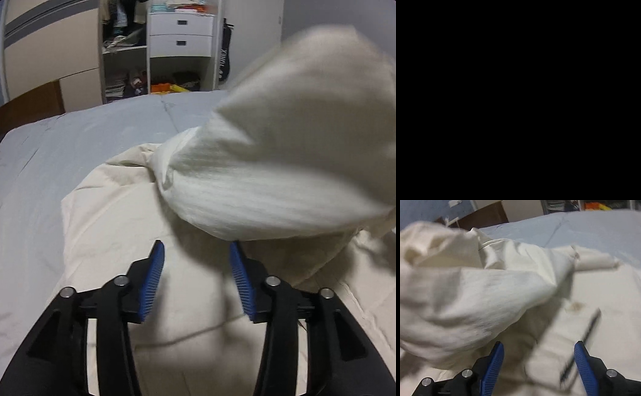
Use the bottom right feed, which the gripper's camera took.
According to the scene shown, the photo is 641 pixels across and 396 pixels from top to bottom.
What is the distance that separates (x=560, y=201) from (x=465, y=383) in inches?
74.08

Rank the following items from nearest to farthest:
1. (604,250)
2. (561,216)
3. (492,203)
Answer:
(604,250) < (561,216) < (492,203)

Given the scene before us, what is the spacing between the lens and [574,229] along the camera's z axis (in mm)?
536

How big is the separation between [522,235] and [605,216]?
0.433m

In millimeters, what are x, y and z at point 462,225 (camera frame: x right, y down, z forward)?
(-601, -734, 1268)

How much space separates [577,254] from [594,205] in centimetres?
147.3

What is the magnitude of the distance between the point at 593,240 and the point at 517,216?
132.0 cm

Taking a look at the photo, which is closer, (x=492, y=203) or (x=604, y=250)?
(x=604, y=250)

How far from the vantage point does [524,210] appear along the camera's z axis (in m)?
1.396

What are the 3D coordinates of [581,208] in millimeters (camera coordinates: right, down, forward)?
(584, -930, 1207)

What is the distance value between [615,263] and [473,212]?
129.0cm

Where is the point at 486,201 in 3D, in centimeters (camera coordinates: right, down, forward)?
(-46.2, -119.2, 151.5)

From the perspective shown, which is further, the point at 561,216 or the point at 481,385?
the point at 561,216

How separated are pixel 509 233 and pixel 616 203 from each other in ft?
4.512

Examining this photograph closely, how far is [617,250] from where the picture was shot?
341 millimetres

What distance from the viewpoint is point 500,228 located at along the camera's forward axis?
3.055 feet

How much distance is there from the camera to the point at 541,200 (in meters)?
1.254

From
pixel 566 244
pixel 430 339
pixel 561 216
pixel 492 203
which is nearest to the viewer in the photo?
pixel 430 339

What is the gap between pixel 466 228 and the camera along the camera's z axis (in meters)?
1.285

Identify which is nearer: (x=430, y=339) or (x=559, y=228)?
(x=430, y=339)

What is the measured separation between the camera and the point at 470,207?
160.0 cm

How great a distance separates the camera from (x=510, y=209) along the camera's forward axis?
4.758 ft

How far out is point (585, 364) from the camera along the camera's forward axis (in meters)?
0.083
